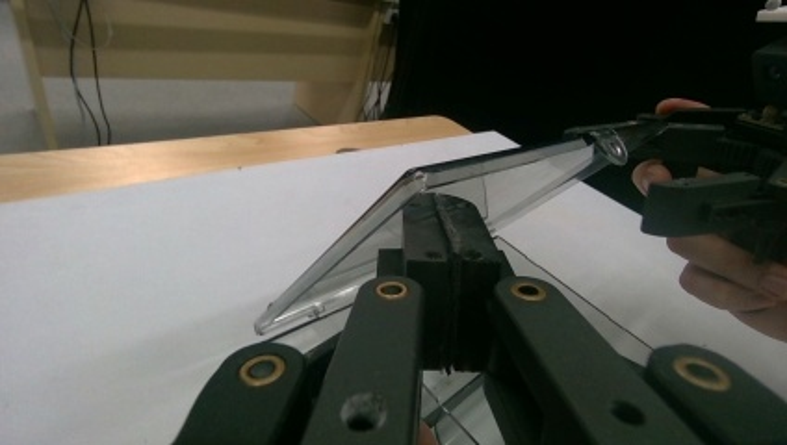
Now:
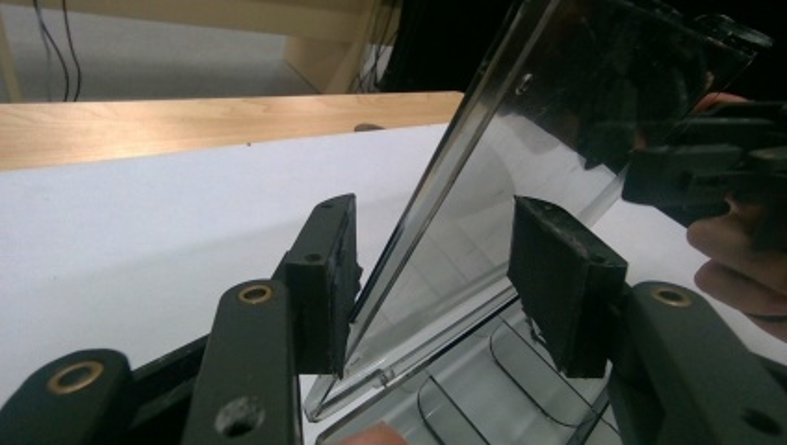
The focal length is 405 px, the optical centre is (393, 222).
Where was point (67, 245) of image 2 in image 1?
[96, 245]
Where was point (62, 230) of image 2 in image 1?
[92, 235]
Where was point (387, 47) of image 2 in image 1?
[387, 83]
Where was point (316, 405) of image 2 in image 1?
[263, 326]
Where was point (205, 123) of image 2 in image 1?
[206, 155]
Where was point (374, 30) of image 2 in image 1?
[373, 69]
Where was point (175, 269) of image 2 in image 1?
[176, 260]
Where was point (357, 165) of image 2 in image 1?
[332, 180]
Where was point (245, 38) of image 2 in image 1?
[257, 86]
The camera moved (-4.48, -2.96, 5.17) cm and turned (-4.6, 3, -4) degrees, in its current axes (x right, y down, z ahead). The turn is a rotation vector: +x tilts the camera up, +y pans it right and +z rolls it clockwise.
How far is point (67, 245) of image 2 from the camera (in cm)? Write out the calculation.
Match in image 1: (96, 245)
Lens distortion: small
Corrected for the turn = (96, 245) rotated by (4.6, -3, 4) degrees = (62, 190)
Shift in y = 190 - 245 = -55 px
Pixels from centre = 190 - 222 = -32 px
Depth = (focal length * move down - pixels from centre * move ahead) / shift = (405 * (-2.96) - (-32) * 5.17) / (-55) = (-1198.8 - (-165.44)) / (-55) = -1033.36 / (-55) = 18.8 cm
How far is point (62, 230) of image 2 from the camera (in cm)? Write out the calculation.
Match in image 1: (92, 235)
Lens distortion: small
Corrected for the turn = (92, 235) rotated by (4.6, -3, 4) degrees = (58, 180)
Shift in y = 180 - 230 = -50 px
Pixels from centre = 180 - 222 = -42 px
Depth = (focal length * move down - pixels from centre * move ahead) / shift = (405 * (-2.96) - (-42) * 5.17) / (-50) = (-1198.8 - (-217.14)) / (-50) = -981.66 / (-50) = 19.6 cm
